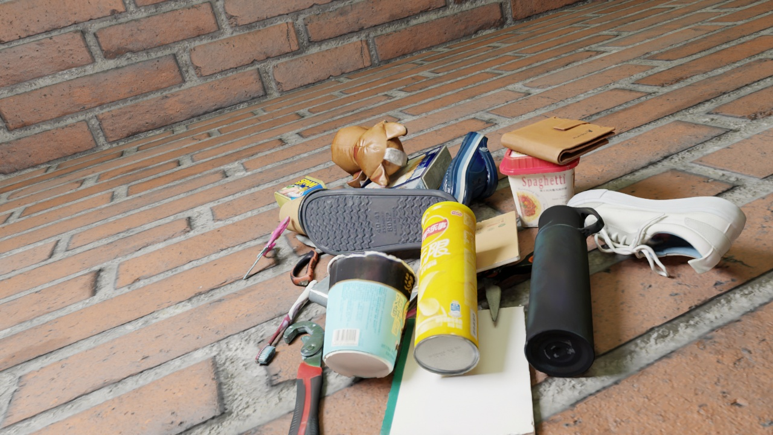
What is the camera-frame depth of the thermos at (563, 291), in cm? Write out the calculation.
Edges: (570, 206), (557, 376)
Real size across the line of sight ~ 19.8 cm
Size in the image = sqrt((570 - 557)**2 + (376 - 206)**2) = 170 px
Focal length ~ 550 px
Distance from the camera = focal length * real size / size in the image = 550 * 19.8 / 170 = 64.1 cm
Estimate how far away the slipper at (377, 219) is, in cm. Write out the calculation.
Edges: (305, 196), (455, 200)
Real size across the line of sight ~ 24.2 cm
Size in the image = sqrt((455 - 305)**2 + (200 - 196)**2) = 150 px
Distance from the camera = focal length * real size / size in the image = 550 * 24.2 / 150 = 88.7 cm
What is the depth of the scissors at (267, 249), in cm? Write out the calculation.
Edges: (288, 216), (247, 278)
Real size across the line of sight ~ 13.0 cm
Size in the image = sqrt((288 - 247)**2 + (278 - 216)**2) = 74 px
Distance from the camera = focal length * real size / size in the image = 550 * 13.0 / 74 = 96.6 cm
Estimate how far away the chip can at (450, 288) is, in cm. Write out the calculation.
Edges: (446, 200), (446, 376)
Real size across the line of sight ~ 20.5 cm
Size in the image = 376 - 200 = 176 px
Distance from the camera = focal length * real size / size in the image = 550 * 20.5 / 176 = 64.1 cm
